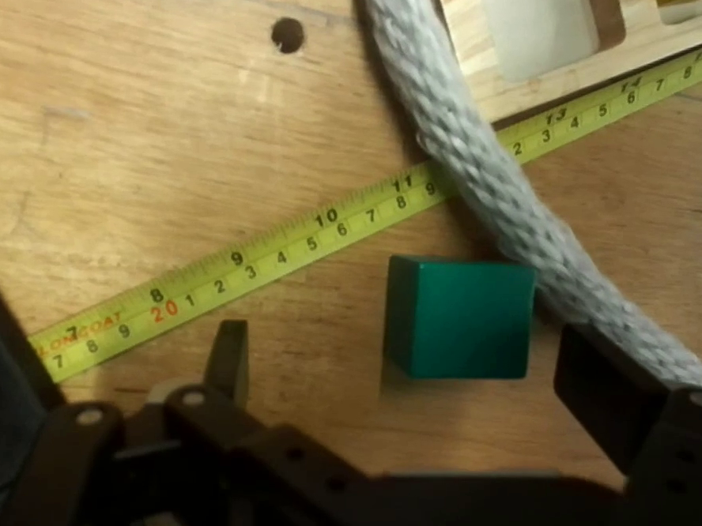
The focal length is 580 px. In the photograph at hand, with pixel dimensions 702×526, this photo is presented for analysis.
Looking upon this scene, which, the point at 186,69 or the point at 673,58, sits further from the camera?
the point at 673,58

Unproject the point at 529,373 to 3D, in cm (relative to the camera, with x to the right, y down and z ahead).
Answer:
(5.6, 3.6, 19.2)

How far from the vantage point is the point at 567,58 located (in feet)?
0.588

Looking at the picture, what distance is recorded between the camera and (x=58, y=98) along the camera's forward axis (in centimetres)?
14.9

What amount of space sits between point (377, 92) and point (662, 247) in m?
0.107

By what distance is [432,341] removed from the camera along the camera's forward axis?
0.515ft

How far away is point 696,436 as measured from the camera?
102 mm

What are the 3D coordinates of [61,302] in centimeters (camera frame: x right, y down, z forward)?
(-8.0, 1.1, 15.4)

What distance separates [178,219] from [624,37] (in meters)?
0.137

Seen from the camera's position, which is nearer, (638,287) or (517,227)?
(517,227)

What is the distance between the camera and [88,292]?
0.156 m

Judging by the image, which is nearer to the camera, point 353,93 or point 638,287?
point 353,93

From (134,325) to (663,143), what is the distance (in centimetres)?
17.3

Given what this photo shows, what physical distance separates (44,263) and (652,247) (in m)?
0.187

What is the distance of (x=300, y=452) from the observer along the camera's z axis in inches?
3.59

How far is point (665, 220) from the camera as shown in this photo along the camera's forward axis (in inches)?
7.79

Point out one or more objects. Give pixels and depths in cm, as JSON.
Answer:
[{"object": "board", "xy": [637, 9], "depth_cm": 17.3}]

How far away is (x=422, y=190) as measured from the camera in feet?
0.578
